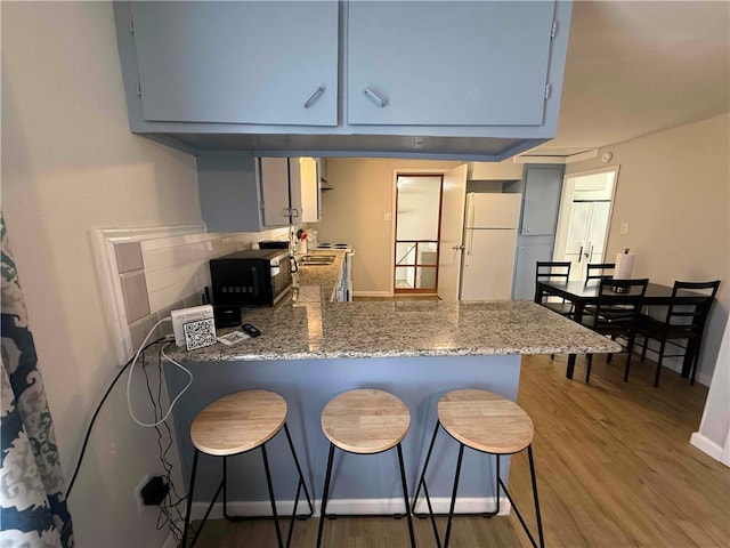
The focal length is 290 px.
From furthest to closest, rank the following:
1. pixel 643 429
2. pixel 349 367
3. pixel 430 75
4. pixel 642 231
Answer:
1. pixel 642 231
2. pixel 643 429
3. pixel 349 367
4. pixel 430 75

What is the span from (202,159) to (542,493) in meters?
2.48

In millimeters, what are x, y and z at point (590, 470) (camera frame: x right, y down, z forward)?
(1330, 1162, 1719)

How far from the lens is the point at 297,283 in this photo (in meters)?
2.28

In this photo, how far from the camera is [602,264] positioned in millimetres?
3475

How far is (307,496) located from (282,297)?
3.31ft

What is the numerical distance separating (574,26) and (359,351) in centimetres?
171

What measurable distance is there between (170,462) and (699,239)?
13.9 ft

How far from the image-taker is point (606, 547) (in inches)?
52.5

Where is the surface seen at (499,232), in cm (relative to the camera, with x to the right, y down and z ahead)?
(199, -62, 432)

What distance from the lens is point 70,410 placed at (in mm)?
837

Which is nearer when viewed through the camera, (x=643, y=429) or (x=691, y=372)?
(x=643, y=429)

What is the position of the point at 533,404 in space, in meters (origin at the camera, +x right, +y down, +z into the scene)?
(1.33, 1.03, 2.29)

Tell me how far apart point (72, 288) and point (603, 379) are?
11.9 feet

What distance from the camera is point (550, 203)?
4.43 meters

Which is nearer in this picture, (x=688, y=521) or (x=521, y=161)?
(x=688, y=521)

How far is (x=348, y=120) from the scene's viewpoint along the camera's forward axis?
1.07 metres

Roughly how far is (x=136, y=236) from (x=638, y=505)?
8.72 ft

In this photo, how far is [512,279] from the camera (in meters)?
4.59

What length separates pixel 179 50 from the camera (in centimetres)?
98

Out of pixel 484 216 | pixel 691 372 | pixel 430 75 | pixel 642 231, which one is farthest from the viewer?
pixel 484 216

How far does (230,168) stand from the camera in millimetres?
1439

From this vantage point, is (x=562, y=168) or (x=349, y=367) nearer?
(x=349, y=367)
